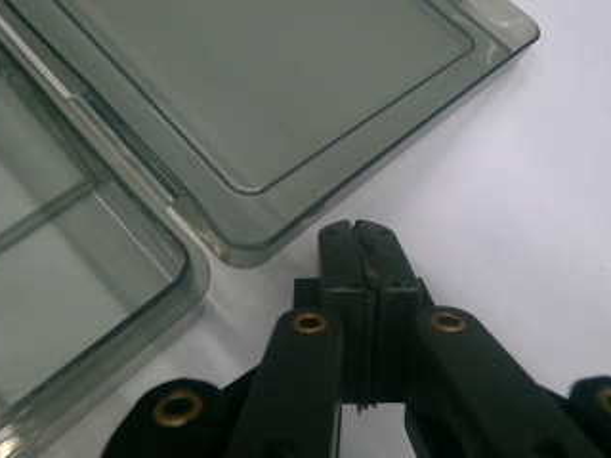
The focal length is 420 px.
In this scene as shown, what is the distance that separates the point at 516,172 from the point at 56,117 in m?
0.140

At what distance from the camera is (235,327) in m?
0.105

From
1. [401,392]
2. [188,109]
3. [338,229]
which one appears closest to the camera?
[401,392]

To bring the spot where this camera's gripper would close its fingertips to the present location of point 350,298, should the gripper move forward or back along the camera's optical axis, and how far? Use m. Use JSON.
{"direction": "back", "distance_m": 0.034}

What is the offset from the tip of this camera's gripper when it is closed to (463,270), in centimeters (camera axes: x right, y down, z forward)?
(3.3, 0.3, 0.5)

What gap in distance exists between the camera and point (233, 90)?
129mm

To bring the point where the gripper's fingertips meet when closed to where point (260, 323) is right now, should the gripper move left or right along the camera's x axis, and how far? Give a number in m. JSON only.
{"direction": "left", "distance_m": 0.023}

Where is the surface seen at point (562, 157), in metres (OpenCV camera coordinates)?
(0.085, -0.024, 0.135)

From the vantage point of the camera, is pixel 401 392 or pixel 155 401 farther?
pixel 401 392

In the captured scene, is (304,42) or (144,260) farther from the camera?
(304,42)

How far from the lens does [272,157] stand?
122mm

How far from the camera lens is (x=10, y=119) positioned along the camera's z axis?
0.386 ft

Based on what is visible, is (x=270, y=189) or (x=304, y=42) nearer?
(x=270, y=189)

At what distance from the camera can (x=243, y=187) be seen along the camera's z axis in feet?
0.384

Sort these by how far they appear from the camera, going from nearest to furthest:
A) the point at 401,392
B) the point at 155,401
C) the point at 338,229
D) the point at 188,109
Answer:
the point at 155,401
the point at 401,392
the point at 338,229
the point at 188,109

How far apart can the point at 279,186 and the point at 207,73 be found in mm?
44

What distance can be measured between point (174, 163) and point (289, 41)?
5.8cm

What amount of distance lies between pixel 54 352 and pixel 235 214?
0.054 metres

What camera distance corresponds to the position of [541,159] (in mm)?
134

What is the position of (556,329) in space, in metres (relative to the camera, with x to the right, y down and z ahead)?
(0.070, 0.028, 0.113)

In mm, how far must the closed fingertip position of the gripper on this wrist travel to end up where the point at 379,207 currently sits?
20

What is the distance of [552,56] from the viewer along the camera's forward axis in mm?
151

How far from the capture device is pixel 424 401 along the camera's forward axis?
0.070m

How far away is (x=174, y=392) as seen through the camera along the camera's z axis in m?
0.061

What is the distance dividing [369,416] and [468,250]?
0.059 metres

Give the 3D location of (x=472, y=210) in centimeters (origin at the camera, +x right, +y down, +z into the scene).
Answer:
(5.1, -0.5, 12.4)

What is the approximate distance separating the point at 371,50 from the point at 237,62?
4.6 centimetres
